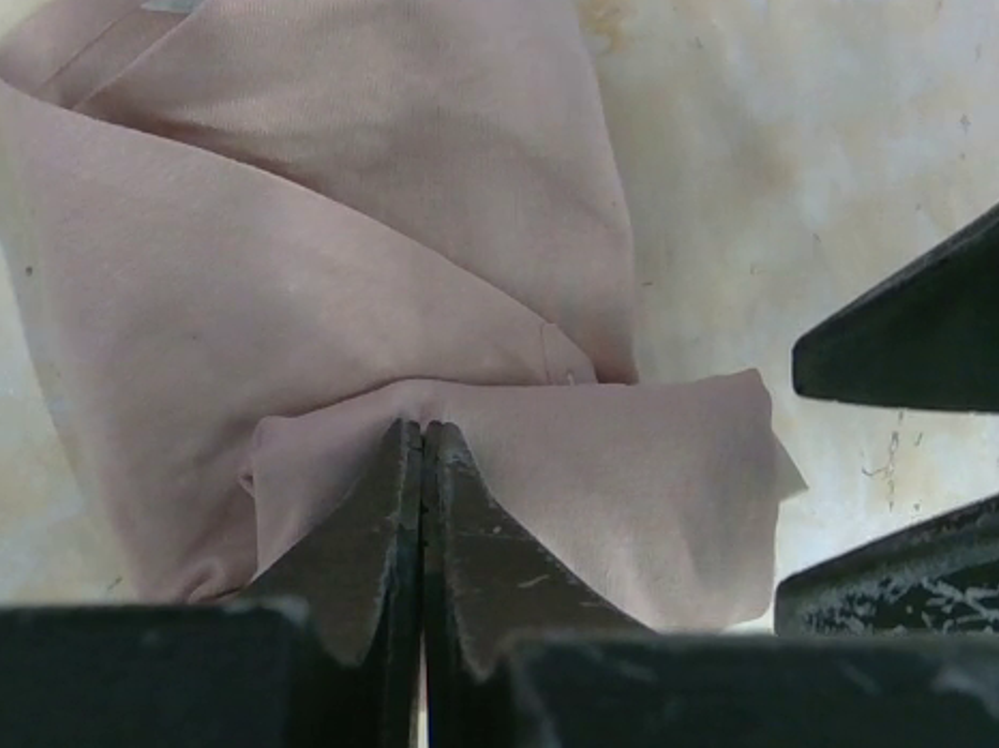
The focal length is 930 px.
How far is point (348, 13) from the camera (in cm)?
15.1
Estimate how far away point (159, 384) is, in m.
0.143
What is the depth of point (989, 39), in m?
0.228
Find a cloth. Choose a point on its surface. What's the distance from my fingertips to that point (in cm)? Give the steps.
Where the fingertips would meet: at (422, 448), depth ~ 14.9 cm
Cloth: at (316, 166), depth ~ 15.3 cm
Ahead = object depth - fingertip depth = 15.3 - 14.9 = 0.4 cm
Right of the fingertips ~ -1.8 cm
Down from the fingertips ~ -4.6 cm
Total distance = sqrt(ahead**2 + right**2 + down**2) = sqrt(0.4**2 + (-1.8)**2 + (-4.6)**2) = 5.0 cm
